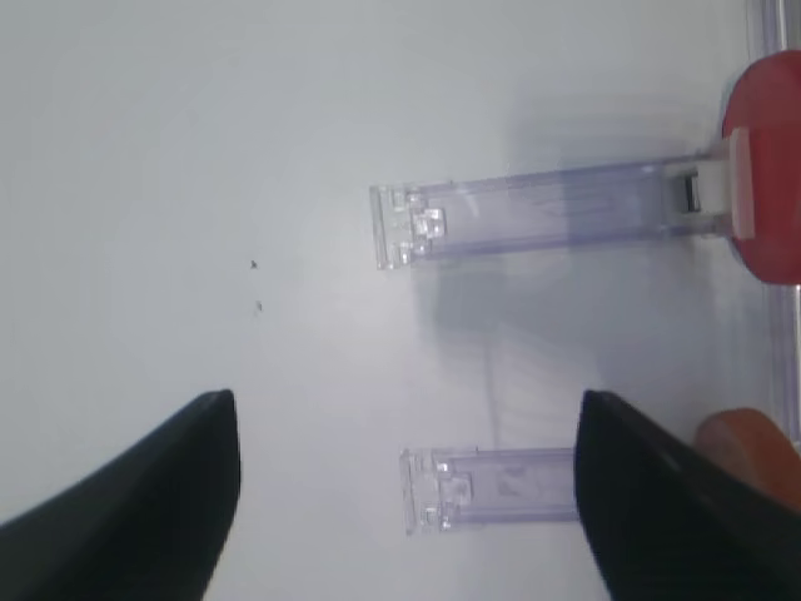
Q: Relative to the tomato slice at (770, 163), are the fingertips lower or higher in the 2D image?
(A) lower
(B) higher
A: A
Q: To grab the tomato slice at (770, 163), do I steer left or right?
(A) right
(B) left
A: A
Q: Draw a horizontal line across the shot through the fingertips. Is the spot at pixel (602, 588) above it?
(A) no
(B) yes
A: A
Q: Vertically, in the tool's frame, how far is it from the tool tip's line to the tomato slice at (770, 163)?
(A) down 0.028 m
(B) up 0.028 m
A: B
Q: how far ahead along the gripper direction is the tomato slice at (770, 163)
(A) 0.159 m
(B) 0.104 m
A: B
